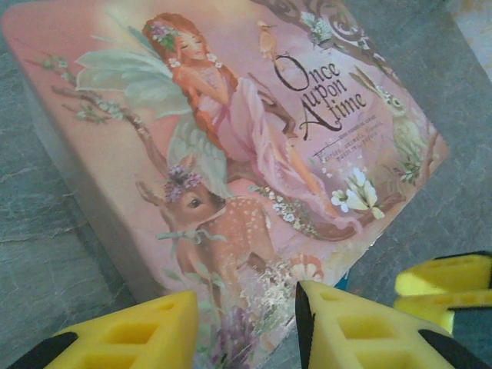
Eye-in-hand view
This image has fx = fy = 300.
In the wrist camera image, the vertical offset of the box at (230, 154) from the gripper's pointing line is 2.2 centimetres up.
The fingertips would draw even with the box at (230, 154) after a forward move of 6.8 centimetres.
